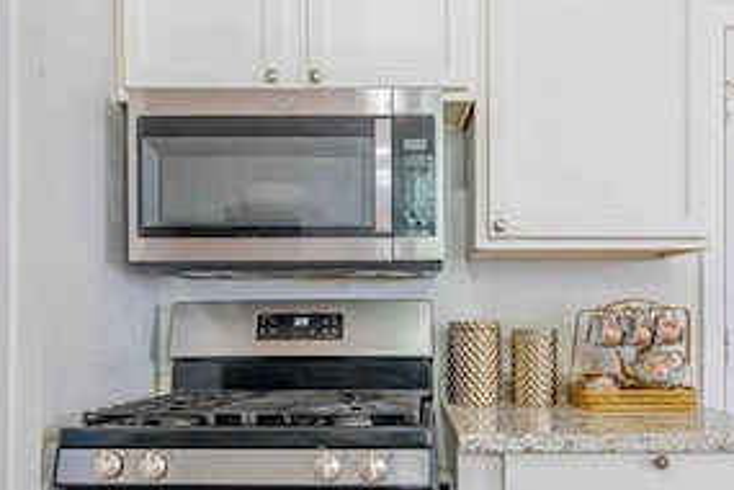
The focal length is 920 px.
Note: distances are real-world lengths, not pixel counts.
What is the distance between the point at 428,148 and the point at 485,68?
25 cm

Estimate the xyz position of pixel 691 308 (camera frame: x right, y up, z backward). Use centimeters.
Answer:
(88, -17, -247)

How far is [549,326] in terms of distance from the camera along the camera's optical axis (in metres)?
2.44

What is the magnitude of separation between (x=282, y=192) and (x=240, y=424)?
586mm

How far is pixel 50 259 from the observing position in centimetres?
174

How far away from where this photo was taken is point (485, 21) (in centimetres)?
214

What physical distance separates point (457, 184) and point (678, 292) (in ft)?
2.21

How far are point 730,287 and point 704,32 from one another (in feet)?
2.46

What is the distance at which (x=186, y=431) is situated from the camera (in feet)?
5.48

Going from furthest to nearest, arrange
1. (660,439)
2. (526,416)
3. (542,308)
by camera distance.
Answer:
(542,308) > (526,416) > (660,439)

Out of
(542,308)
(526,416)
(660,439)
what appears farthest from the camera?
(542,308)

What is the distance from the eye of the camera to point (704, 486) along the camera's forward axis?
1.70 m

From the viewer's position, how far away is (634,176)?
2.12m

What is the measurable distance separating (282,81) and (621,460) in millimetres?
1113

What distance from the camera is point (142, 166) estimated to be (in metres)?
2.07

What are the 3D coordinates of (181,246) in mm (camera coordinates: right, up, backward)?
(-411, -6, -2074)

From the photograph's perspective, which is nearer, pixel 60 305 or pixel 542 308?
pixel 60 305

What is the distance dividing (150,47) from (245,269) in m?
0.55

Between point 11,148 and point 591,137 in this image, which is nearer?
point 11,148

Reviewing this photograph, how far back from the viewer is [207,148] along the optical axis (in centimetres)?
209

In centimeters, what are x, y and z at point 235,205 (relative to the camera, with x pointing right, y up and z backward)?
(-29, 9, -209)

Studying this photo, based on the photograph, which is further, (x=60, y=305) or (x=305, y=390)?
(x=305, y=390)

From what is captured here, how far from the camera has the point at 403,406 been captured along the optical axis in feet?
6.23
